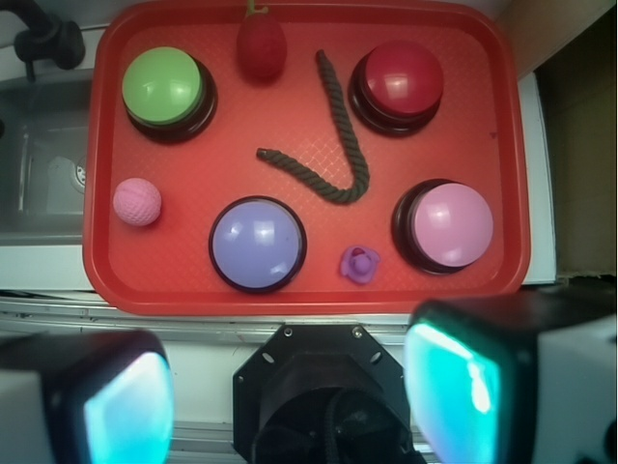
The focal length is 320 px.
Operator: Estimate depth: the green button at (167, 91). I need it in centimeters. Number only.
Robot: 27.6
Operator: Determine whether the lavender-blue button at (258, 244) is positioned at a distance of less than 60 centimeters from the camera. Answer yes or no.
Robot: Yes
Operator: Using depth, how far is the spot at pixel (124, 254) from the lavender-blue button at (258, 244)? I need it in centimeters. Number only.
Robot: 13.7
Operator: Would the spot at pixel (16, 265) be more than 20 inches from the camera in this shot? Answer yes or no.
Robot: No
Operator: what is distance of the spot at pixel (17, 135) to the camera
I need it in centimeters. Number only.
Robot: 31.2
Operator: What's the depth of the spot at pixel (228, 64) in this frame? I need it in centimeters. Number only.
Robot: 31.1
